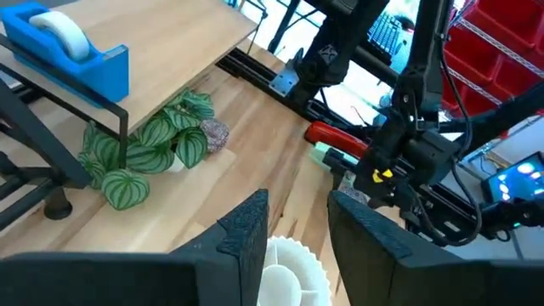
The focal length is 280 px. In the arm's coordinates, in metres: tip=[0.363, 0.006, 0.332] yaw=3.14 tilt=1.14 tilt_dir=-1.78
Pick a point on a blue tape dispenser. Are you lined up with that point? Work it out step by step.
Blue tape dispenser: at (42, 30)
Going straight down, the gripper lands: below the picture
Offset right in the picture ≈ -0.208 m
Offset up in the picture ≈ 0.210 m
Picture right, in the arm's axes = (cos(yaw), sin(yaw)) = (cos(3.14), sin(3.14)) = (-1.000, 0.002)
Picture up, in the arm's axes = (-sin(yaw), cos(yaw)) = (-0.002, -1.000)
Move = offset right * picture right + offset up * picture up = -0.208 * (-1.000, 0.002) + 0.210 * (-0.002, -1.000) = (0.208, -0.210) m
Goal = tip + move = (0.363, 0.006) + (0.208, -0.210) = (0.571, -0.204) m
Length of the move = sqrt(0.208^2 + (-0.210)^2) = 0.296 m
Lined up (within 0.02 m)? 0.296 >= 0.02, so no
